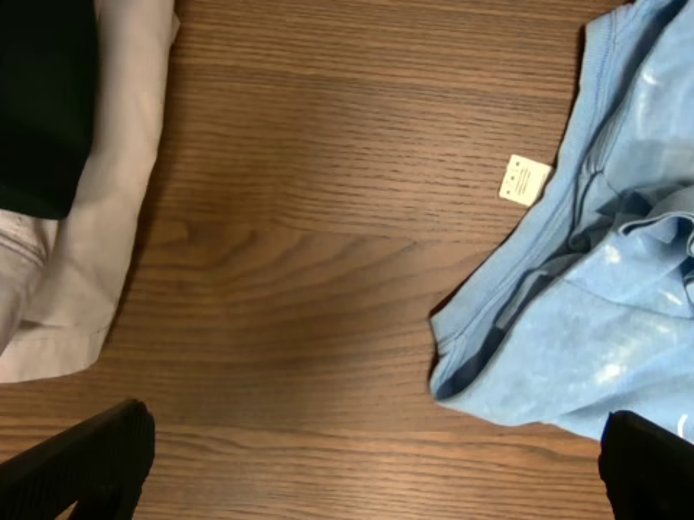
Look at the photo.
Can you tell me whether point <531, 32> or point <87, 192> is closer to the camera?
a. point <87, 192> b. point <531, 32>
a
What's the distance between point <629, 98> and point <513, 337>?
a. 9 centimetres b. 15 centimetres
b
How far is point <584, 146> from me, looking through this camera?
a. 39 centimetres b. 57 centimetres c. 82 centimetres d. 27 centimetres
d
Point <629, 98> is how far from the camera?
a. 25 centimetres b. 40 centimetres c. 16 centimetres d. 65 centimetres
a
Compute the depth of point <544, 280> in camera coordinates.
a. 27 centimetres b. 48 centimetres
a
What is the distance between the camera and point <513, 337>?
a. 8 centimetres b. 5 centimetres c. 15 centimetres d. 26 centimetres
d
Report the depth value at point <566, 462>.
a. 65 centimetres b. 29 centimetres
b
